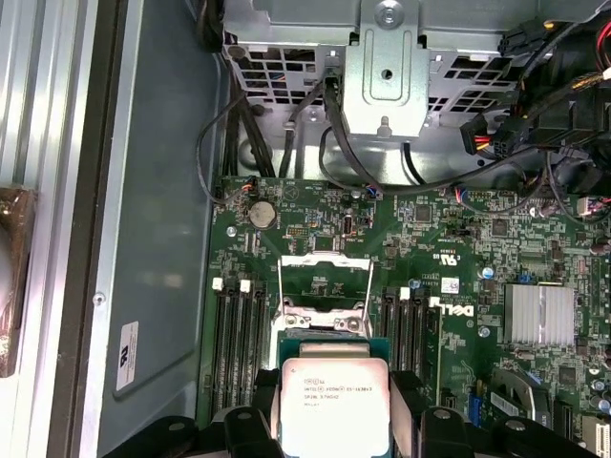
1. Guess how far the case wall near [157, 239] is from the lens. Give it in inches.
8.1
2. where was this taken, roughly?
It's looking down into an open metal computer case.
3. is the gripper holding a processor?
Yes, there's a processor held between its fingers.
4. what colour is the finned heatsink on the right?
It's silver.
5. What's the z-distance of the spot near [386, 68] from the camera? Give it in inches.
8.5
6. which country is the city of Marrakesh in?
Morocco
